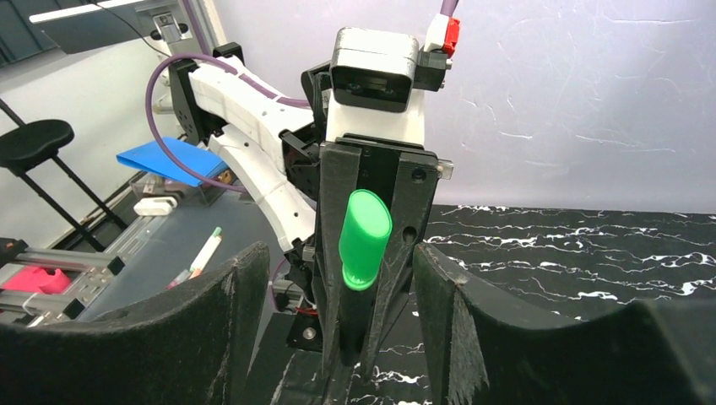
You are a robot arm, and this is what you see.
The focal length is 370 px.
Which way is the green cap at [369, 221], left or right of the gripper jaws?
Hmm, right.
